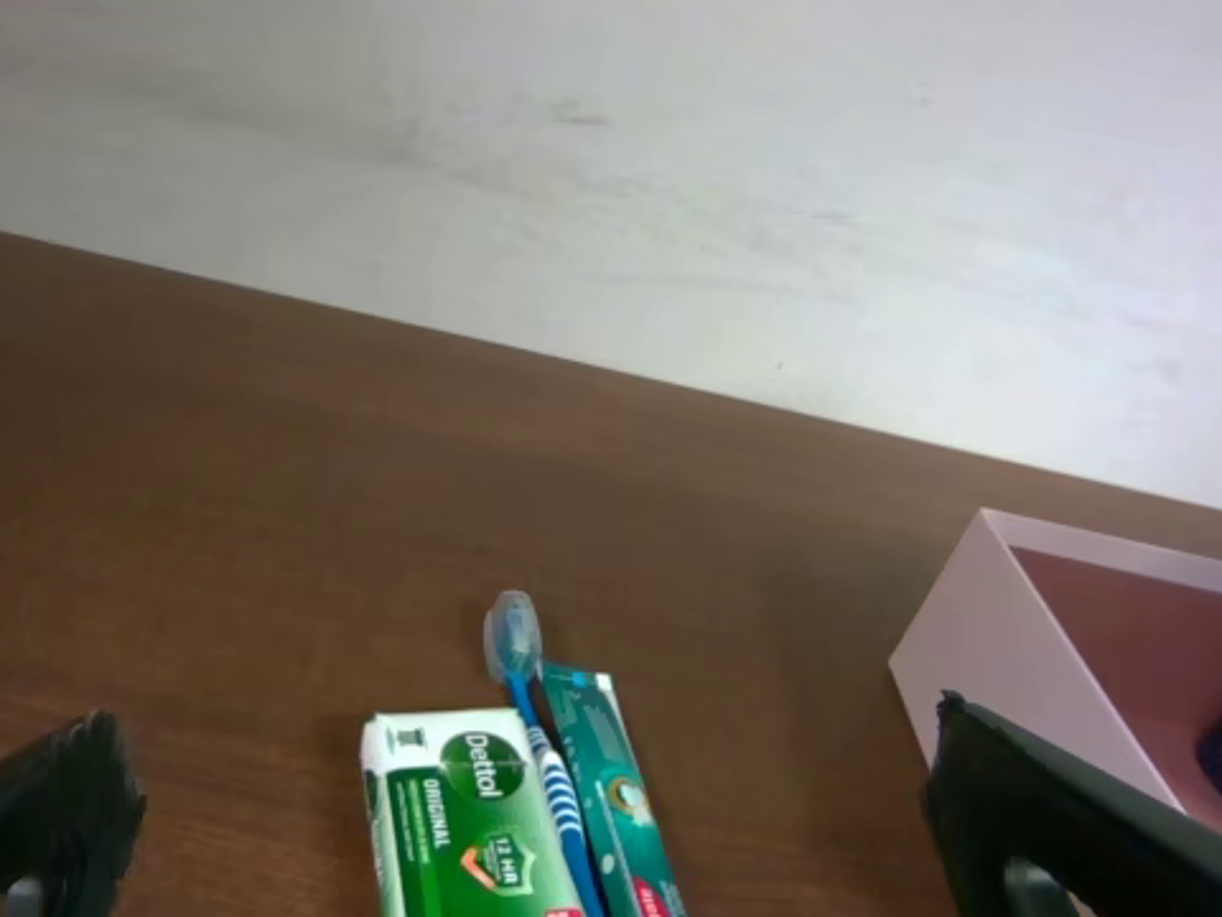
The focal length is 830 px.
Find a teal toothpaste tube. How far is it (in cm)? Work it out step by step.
Position in the image: (625, 836)
Edges: (581, 800), (642, 780)
Span in pixels = √((642 − 581)² + (800 − 780)²) = 64 px
True span ≈ 2.2 cm
Distance = focal length × true span ÷ span in pixels = 830 × 2.2 ÷ 64 = 28.5 cm
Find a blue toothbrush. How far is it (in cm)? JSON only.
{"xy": [512, 635], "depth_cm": 33.0}
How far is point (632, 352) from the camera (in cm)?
62.2
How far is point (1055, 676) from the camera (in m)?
0.280
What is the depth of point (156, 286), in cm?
59.2
